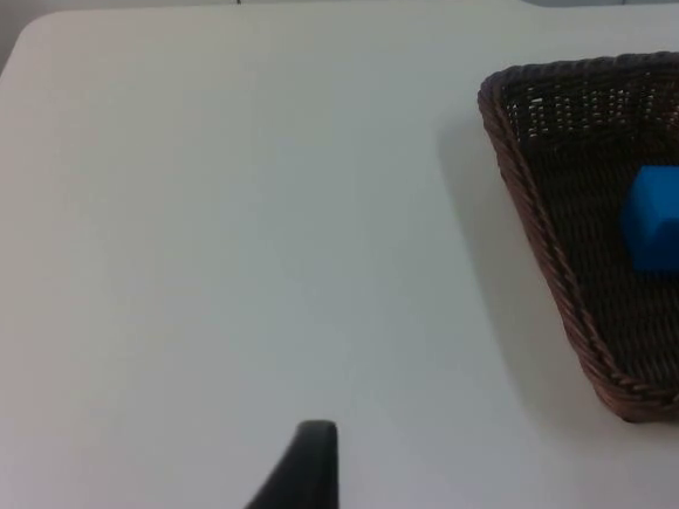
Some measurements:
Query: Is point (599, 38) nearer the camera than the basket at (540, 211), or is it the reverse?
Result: the basket at (540, 211)
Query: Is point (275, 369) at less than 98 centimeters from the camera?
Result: yes
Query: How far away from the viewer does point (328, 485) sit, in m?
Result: about 0.096 meters
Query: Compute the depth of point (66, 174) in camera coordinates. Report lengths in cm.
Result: about 58.9 centimeters
